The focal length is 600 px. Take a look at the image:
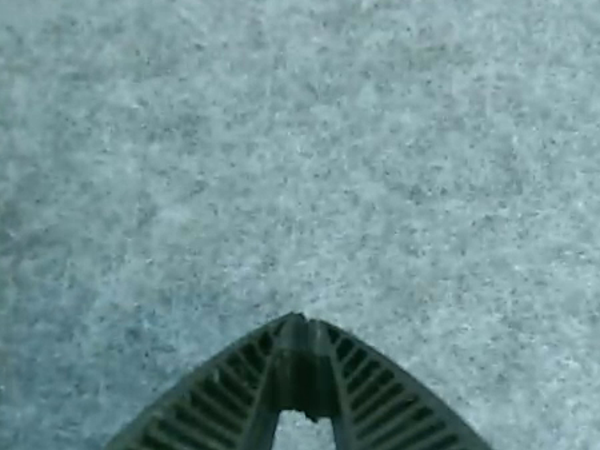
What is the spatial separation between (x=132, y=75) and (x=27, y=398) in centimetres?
9.0

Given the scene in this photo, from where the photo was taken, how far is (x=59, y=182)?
0.549 feet

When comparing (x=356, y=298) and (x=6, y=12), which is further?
(x=6, y=12)

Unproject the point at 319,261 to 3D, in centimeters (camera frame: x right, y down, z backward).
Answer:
(0.5, 1.0, -15.9)

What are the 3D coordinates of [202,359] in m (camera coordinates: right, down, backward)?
(-0.024, 0.033, -0.153)

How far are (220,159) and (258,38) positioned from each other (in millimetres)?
41

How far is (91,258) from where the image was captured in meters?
0.161

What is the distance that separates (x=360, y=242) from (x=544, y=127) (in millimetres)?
65

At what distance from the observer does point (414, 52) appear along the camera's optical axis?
0.588 ft

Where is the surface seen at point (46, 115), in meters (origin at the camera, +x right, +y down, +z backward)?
(-0.070, -0.031, -0.174)

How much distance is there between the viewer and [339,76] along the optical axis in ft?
0.580

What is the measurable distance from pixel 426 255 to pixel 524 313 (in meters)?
0.030

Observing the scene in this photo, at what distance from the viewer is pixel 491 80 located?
176mm

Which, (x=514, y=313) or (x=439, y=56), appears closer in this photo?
(x=514, y=313)

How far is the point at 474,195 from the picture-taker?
16.5 cm

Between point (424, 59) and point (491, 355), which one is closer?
point (491, 355)

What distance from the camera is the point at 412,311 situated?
155 mm

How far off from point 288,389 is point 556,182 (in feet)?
0.330

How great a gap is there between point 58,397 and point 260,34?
0.113 metres

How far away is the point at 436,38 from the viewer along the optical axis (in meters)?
0.181

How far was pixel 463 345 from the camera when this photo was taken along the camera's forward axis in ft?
0.500
